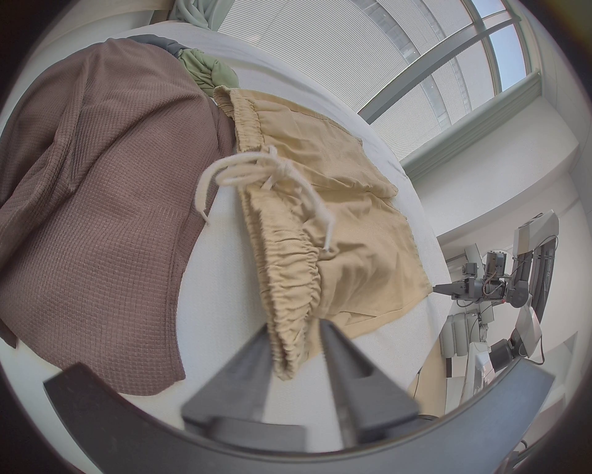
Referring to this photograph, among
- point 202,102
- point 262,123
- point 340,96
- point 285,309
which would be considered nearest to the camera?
point 285,309

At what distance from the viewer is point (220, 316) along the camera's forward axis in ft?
0.317

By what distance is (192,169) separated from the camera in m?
0.112

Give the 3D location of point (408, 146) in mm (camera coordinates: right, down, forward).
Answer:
(1196, -971, 1338)

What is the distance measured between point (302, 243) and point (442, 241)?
7.642 ft

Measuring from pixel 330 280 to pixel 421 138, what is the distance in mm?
2021

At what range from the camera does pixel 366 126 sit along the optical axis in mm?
908

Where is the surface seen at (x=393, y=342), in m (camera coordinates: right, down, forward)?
(0.148, 0.159, 0.191)

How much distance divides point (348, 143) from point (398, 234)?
241mm

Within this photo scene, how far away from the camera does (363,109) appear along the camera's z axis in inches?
43.23

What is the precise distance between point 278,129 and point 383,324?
280 millimetres

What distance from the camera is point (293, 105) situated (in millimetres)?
249

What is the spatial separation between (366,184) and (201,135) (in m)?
0.232

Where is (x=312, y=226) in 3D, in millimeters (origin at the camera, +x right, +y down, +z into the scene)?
(11, -7, 102)

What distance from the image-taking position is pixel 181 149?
10.4 centimetres

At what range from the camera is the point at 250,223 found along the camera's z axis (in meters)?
0.102

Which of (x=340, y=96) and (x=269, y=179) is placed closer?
(x=269, y=179)

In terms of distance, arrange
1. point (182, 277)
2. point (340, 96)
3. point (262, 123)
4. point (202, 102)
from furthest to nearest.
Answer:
point (340, 96) > point (262, 123) > point (202, 102) > point (182, 277)

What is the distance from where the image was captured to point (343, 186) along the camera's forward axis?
19.4cm

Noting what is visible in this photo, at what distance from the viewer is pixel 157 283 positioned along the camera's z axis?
0.068 m

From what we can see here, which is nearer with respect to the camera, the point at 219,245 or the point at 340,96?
the point at 219,245

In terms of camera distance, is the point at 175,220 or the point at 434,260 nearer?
the point at 175,220

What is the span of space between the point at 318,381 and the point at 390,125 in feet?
5.890
